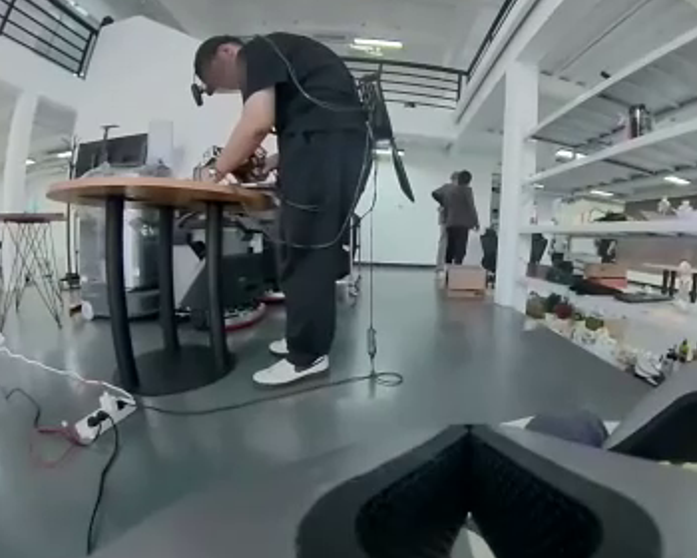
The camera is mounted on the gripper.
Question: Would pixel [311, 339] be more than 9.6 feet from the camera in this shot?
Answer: No.

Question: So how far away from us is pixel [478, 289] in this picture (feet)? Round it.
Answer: 9 feet.

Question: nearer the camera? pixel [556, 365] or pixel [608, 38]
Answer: Pixel [556, 365].

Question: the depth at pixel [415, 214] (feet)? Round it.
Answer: 18 feet.

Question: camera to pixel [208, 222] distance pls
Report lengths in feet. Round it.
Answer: 4 feet.

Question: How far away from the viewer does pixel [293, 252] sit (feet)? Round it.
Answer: 4 feet.

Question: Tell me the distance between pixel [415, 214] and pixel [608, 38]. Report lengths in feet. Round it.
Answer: 14 feet.

